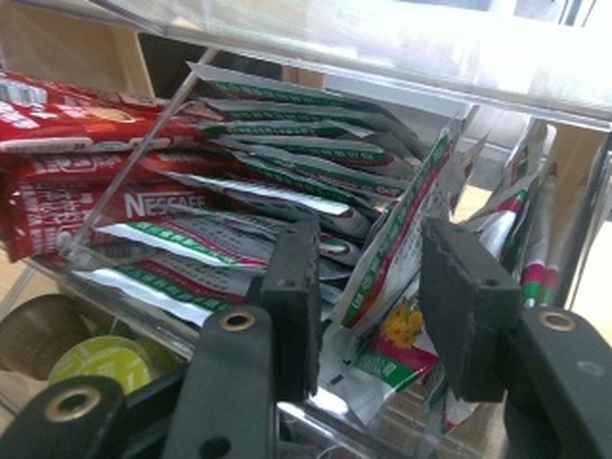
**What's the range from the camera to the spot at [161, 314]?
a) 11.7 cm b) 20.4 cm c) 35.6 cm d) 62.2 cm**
a) 11.7 cm

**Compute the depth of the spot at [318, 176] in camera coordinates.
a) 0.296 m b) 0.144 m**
b) 0.144 m

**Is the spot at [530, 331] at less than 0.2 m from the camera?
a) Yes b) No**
a) Yes

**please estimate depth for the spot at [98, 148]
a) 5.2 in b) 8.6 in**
a) 5.2 in

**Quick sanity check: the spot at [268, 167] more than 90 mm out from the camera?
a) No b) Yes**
b) Yes

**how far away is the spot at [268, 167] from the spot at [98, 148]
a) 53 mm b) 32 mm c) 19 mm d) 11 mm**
a) 53 mm

